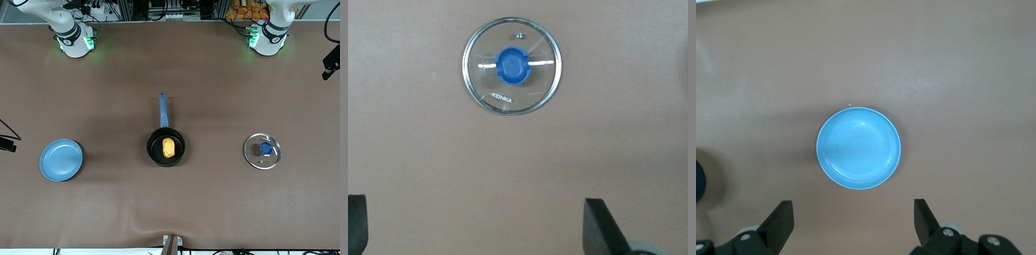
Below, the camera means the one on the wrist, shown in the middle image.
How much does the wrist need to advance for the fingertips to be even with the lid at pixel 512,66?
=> 17.5 in.
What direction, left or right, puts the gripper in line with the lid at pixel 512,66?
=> Right.
